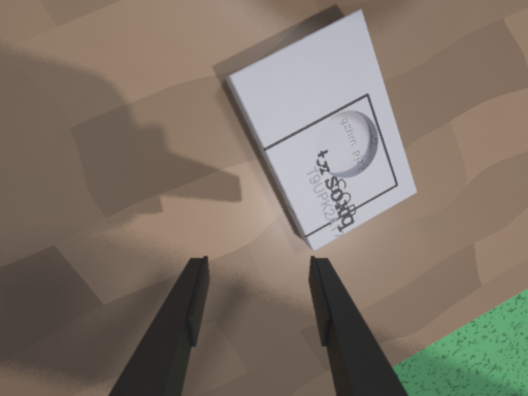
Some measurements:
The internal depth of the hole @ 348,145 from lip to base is 0.2 in.
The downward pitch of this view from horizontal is 69 deg.
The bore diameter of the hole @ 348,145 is 1.1 in.
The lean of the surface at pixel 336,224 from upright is 90 deg.
